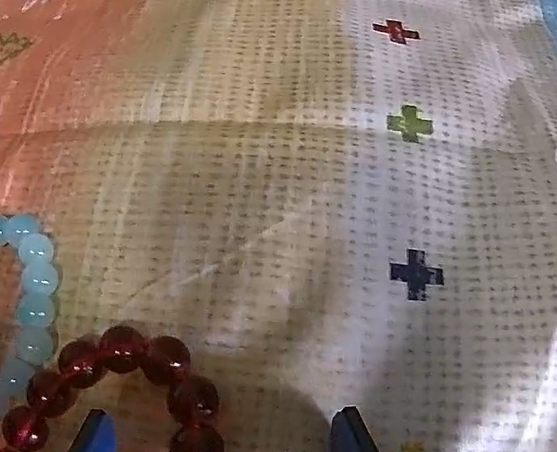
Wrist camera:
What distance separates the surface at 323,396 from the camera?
~4.8 inches.
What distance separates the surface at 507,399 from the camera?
~4.6 inches.
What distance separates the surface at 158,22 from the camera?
~8.3 inches.
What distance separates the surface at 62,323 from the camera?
~5.3 inches.
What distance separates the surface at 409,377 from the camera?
~4.8 inches.
